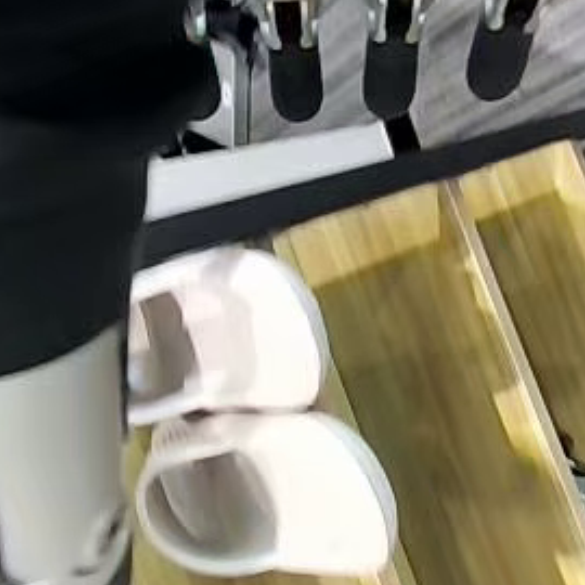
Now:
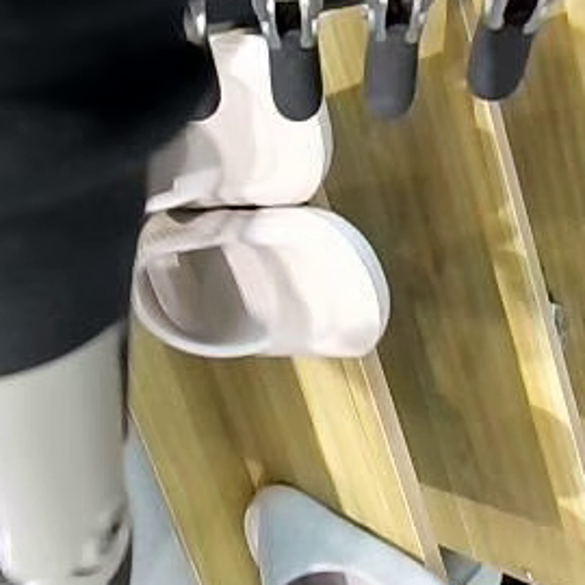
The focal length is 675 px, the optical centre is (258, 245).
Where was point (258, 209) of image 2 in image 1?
[264, 413]
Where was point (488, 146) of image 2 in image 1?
[492, 327]
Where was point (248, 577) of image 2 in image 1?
out of view
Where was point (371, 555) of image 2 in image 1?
out of view
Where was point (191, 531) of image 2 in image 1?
out of view
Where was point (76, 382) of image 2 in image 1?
on the gripper
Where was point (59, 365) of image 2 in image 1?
on the gripper
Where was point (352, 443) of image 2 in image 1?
out of view
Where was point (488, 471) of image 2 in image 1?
out of view
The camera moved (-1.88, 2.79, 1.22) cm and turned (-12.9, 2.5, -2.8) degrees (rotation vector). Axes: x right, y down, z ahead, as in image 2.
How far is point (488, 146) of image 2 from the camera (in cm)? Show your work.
Match in image 1: (492, 327)
Lens distortion: small
Corrected for the turn = (492, 327) rotated by (12.9, -2.5, 2.8) degrees = (458, 185)
Shift in y = 185 - 146 = 39 px
Pixels from centre = 185 - 245 = -60 px
Depth = (focal length × move down - pixels from centre × move ahead) / shift = (675 × 2.79 - (-60) × 1.22) / 39 = (1883.25 - (-73.2)) / 39 = 1956.45 / 39 = 50.2 cm
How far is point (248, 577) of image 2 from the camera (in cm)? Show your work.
Match in image 1: out of view, so can't triangulate
Depth by eye ≈ 60.5 cm
